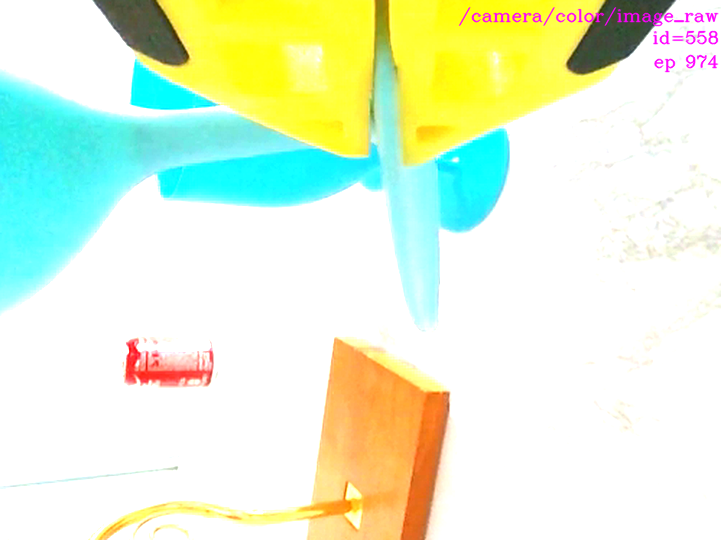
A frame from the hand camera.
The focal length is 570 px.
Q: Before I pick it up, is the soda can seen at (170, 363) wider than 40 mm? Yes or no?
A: yes
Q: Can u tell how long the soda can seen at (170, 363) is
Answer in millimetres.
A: About 114 mm.
